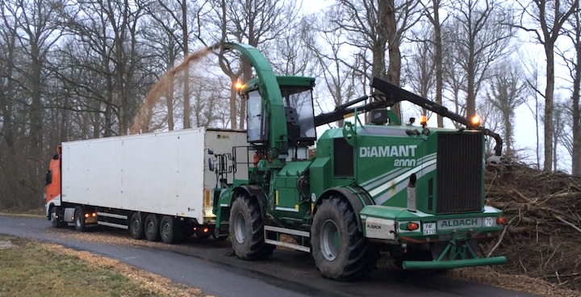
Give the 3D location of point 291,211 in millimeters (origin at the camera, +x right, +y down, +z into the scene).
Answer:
(23, 1190, 10898)

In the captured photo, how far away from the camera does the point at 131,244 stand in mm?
15328

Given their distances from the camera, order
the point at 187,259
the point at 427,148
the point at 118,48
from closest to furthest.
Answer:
the point at 427,148 → the point at 187,259 → the point at 118,48

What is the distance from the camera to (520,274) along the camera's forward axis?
388 inches

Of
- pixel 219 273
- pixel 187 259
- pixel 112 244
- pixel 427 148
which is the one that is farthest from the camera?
pixel 112 244

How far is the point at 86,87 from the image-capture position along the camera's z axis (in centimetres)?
3022

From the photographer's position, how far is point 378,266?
11055 millimetres

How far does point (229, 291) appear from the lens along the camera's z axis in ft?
28.9

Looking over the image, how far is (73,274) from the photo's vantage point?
9.88 metres

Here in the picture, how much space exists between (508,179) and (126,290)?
28.3 ft

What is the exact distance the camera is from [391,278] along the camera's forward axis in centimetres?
979

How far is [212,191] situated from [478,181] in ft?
22.4

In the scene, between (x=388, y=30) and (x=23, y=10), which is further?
(x=23, y=10)

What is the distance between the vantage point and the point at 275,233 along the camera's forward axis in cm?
1157

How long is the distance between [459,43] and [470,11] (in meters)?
2.74

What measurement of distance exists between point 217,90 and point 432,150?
2533cm

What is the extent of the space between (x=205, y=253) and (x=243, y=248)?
5.36 ft

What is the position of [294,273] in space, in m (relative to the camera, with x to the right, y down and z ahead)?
(0.08, 2.28, 10.47)

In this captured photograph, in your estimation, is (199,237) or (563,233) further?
(199,237)

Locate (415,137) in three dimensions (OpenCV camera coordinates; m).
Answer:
(1.90, -0.17, 8.68)

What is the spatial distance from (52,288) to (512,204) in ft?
28.3

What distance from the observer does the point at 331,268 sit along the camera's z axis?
9.39 meters
